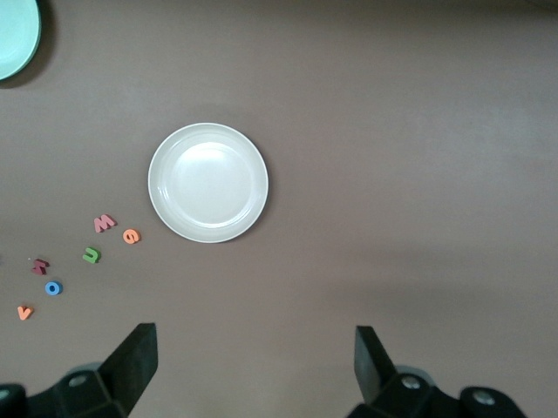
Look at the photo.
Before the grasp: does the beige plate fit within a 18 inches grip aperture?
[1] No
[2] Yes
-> 2
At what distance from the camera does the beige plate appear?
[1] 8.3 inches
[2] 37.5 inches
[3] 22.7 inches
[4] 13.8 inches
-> 3
